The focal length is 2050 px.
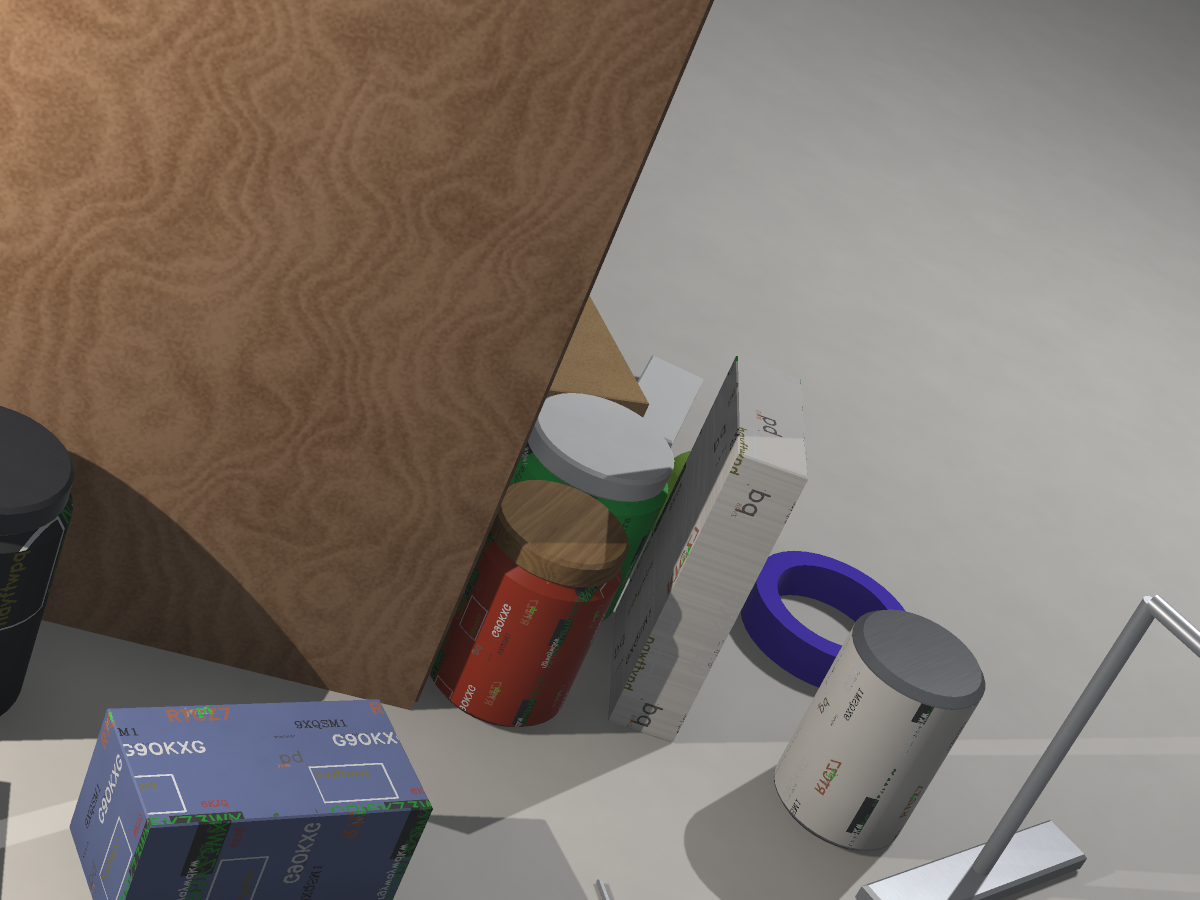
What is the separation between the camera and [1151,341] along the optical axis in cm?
181.7

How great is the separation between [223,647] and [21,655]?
0.406 ft

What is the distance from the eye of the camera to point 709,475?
1049 mm

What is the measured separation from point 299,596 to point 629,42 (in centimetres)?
32.2

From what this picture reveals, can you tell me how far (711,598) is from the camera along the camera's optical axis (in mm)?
1045

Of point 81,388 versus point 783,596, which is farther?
point 783,596

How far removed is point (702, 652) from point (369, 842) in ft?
0.82

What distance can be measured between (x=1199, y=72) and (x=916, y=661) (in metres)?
1.81

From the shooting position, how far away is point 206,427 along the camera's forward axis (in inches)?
36.97

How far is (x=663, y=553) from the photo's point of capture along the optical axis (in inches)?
43.16

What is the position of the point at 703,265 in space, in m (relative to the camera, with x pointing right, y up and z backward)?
(0.081, 0.144, -1.604)

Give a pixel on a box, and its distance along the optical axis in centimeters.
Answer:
(708, 548), 102.9 centimeters

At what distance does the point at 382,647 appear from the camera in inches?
39.98

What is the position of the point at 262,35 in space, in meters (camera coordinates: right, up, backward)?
(-0.138, 0.169, -0.838)

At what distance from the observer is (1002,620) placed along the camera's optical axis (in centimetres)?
132.6

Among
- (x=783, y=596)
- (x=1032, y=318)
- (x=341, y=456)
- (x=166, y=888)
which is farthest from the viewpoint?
(x=1032, y=318)

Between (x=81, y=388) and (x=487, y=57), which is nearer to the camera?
(x=487, y=57)

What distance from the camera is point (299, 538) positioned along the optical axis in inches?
38.44
